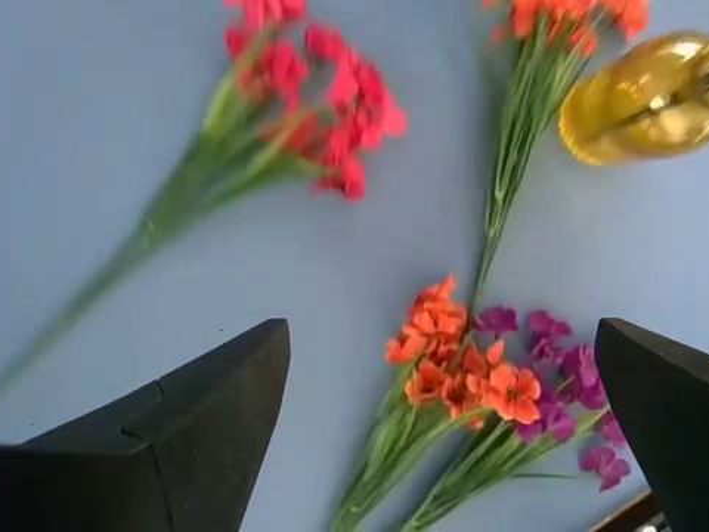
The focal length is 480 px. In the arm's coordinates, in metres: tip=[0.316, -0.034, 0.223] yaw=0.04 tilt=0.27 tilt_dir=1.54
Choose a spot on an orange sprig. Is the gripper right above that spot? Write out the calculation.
Orange sprig: pixel (460, 373)
Spot straight below the gripper: (418, 257)
Error right in the image ≈ 0.027 m
Error up in the image ≈ -0.075 m
Image right, in the arm's axes = (cos(yaw), sin(yaw)) = (cos(0.04), sin(0.04)) = (0.999, 0.040)
Image up, in the arm's axes = (-sin(yaw), cos(yaw)) = (-0.040, 0.999)
Move = error right × image right + error up × image up = 0.027 × (0.999, 0.040) + (-0.075) × (-0.040, 0.999) = (0.030, -0.074) m
Goal = tip + move = (0.316, -0.034) + (0.030, -0.074) = (0.346, -0.108) m
Distance to move = √(0.030² + (-0.074)²) = 0.080 m
Lined up (within 0.02 m)? 0.080 ≥ 0.02, so no
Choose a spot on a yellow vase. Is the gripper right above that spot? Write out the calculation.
Yellow vase: pixel (652, 96)
Spot straight below the gripper: (418, 257)
Error right in the image ≈ 0.118 m
Error up in the image ≈ 0.090 m
Image right, in the arm's axes = (cos(yaw), sin(yaw)) = (cos(0.04), sin(0.04)) = (0.999, 0.040)
Image up, in the arm's axes = (-sin(yaw), cos(yaw)) = (-0.040, 0.999)
Move = error right × image right + error up × image up = 0.118 × (0.999, 0.040) + 0.090 × (-0.040, 0.999) = (0.114, 0.095) m
Goal = tip + move = (0.316, -0.034) + (0.114, 0.095) = (0.430, 0.061) m
Distance to move = √(0.114² + 0.095²) = 0.148 m
Lined up (within 0.02 m)? 0.148 ≥ 0.02, so no
